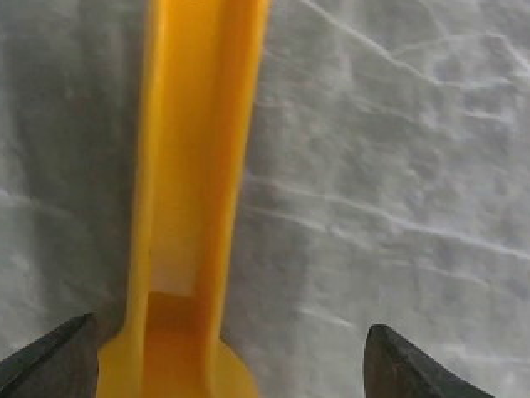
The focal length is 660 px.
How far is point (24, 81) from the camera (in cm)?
14.8
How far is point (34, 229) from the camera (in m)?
0.164
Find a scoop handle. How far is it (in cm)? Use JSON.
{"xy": [203, 32], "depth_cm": 14.3}
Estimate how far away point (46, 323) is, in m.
0.178
